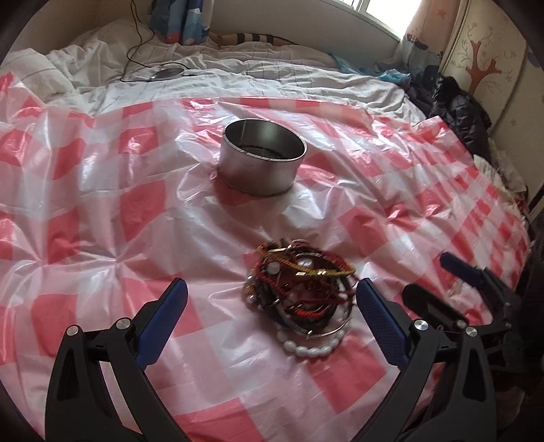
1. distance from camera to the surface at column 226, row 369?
4.3 in.
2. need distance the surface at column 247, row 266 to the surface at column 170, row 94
15.3 in.
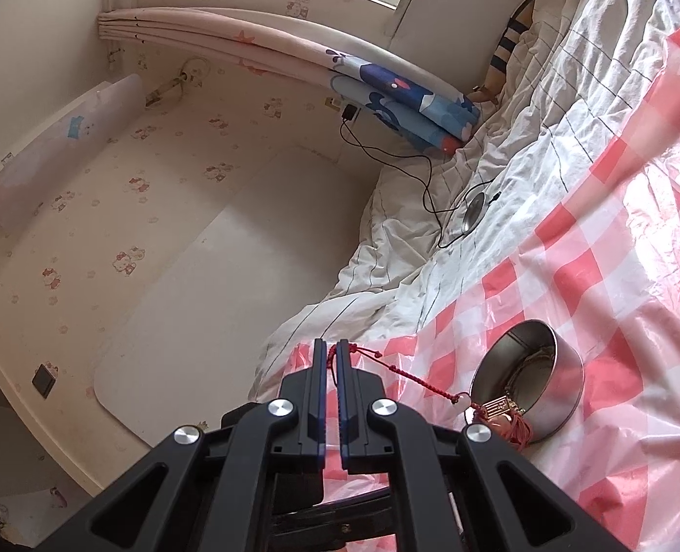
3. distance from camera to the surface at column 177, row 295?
33.9 in.
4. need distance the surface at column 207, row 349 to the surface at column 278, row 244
17.6 in.
